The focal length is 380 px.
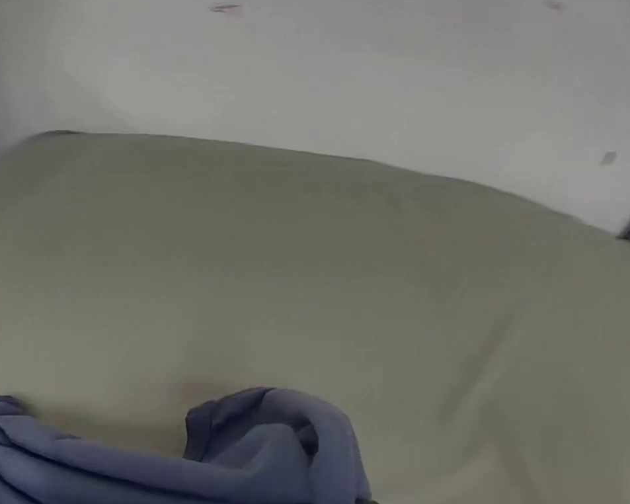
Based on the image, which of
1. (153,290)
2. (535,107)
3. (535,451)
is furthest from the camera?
(535,107)

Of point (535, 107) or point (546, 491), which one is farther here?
point (535, 107)

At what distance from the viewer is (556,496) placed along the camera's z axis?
0.227 m

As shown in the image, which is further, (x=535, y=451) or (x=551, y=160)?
(x=551, y=160)

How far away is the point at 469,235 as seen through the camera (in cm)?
59.2

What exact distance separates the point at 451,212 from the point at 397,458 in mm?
503

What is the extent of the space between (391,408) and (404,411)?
0.47 inches

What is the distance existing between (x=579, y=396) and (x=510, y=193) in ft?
2.098

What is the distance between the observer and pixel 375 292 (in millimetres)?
404

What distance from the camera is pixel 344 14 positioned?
25.91 inches

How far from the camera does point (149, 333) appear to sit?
0.298 meters

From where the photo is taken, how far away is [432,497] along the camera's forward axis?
0.219m

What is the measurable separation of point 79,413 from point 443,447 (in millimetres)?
284

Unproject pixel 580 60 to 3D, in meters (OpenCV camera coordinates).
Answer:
(0.577, -0.481, 0.661)

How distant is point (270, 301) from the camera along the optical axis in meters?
0.358

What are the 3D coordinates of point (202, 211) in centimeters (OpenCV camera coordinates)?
(-14.5, -5.7, 47.9)

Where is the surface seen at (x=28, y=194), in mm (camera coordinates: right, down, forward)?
(-415, -109, 452)

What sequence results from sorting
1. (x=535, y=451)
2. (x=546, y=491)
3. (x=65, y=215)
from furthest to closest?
(x=65, y=215), (x=535, y=451), (x=546, y=491)

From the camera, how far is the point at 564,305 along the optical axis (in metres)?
0.484

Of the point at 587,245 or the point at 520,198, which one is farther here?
the point at 520,198

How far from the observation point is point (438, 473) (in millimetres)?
236

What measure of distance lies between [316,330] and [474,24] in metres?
0.708

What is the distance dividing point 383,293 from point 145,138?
0.563m
